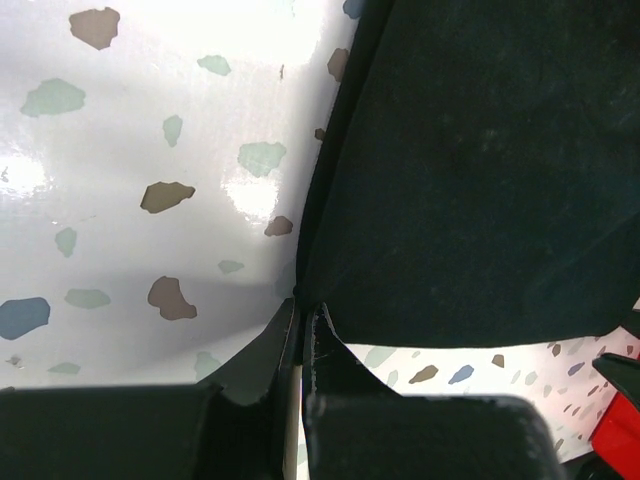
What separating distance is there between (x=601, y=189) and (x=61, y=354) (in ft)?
0.799

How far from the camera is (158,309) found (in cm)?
12.8

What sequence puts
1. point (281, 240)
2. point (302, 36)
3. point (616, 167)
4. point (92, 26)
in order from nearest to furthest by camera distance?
1. point (92, 26)
2. point (302, 36)
3. point (281, 240)
4. point (616, 167)

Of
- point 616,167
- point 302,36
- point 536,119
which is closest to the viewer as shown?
point 302,36

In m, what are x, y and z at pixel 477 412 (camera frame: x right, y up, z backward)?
(0.013, -0.014, -0.032)

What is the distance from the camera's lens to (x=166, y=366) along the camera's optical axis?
0.452 ft

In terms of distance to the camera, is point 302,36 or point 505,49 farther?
point 505,49

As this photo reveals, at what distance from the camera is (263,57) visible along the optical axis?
111mm

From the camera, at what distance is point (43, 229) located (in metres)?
0.104

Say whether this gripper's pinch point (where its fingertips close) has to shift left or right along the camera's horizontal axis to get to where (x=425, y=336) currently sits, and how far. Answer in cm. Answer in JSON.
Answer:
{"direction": "right", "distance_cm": 5.6}

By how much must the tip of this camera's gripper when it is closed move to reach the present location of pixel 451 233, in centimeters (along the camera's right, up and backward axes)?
(6.2, 2.9, -1.9)

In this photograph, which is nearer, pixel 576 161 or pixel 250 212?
pixel 250 212

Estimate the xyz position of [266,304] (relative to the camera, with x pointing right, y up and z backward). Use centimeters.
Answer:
(-2.2, -2.3, -14.6)

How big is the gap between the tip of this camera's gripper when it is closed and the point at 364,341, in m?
0.039

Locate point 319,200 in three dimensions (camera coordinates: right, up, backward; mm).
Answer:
(-2, 15, -137)

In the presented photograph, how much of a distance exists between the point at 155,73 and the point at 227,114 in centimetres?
2.1

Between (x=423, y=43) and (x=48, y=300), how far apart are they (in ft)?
0.462

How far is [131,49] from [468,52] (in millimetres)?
108

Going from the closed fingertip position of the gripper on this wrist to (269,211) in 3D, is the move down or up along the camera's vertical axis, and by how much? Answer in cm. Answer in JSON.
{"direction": "up", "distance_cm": 3.5}

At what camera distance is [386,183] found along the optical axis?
5.66 inches

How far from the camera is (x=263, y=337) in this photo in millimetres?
103

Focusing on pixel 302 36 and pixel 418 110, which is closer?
pixel 302 36

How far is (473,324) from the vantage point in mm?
200

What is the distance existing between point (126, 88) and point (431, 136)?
0.101 meters

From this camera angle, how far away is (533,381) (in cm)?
27.6

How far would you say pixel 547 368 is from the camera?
0.277m

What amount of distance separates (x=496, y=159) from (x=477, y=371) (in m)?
0.135
